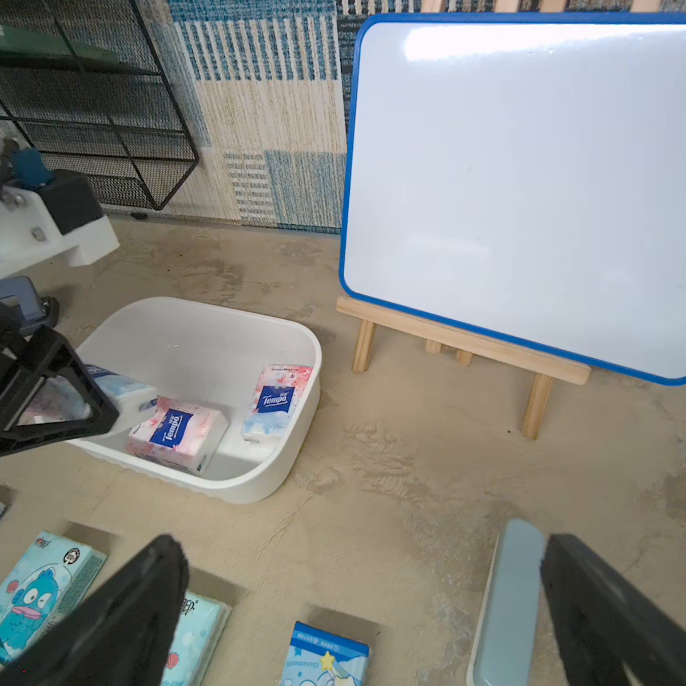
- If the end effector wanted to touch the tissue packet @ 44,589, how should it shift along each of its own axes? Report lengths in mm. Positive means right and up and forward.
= -237, -193, 112
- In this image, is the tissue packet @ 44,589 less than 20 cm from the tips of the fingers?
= Nope
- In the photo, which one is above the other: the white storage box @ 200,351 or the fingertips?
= The white storage box @ 200,351
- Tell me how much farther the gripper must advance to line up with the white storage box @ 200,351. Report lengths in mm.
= 337
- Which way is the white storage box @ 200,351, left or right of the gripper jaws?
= left
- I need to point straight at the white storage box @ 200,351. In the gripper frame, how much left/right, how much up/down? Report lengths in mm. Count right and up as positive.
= -196, -127
